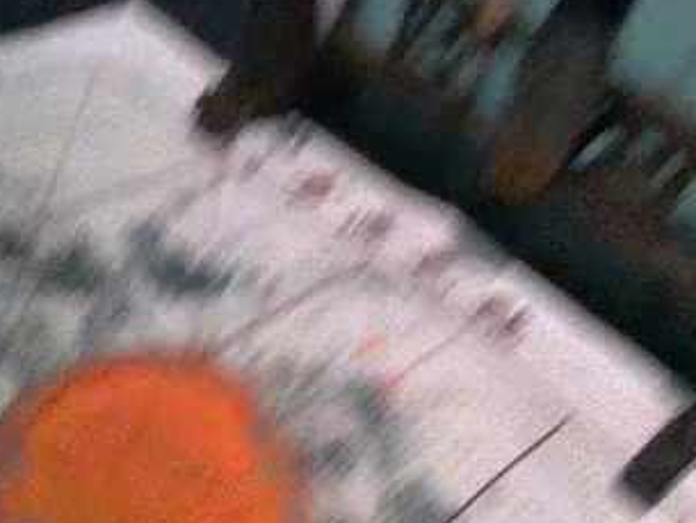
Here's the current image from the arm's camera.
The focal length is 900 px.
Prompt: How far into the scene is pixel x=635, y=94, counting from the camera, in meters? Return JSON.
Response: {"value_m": 0.319}

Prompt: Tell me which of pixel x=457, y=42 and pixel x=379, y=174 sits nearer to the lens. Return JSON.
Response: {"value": "pixel x=457, y=42"}

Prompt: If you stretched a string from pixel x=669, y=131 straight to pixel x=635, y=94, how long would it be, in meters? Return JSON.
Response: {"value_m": 0.017}

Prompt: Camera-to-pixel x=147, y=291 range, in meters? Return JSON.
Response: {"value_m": 0.343}

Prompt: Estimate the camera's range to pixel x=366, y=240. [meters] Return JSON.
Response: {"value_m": 0.392}

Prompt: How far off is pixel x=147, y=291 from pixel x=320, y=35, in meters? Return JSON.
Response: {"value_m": 0.150}

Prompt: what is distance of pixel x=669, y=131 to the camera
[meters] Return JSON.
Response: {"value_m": 0.315}

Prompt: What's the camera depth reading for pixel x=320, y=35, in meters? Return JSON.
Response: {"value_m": 0.414}

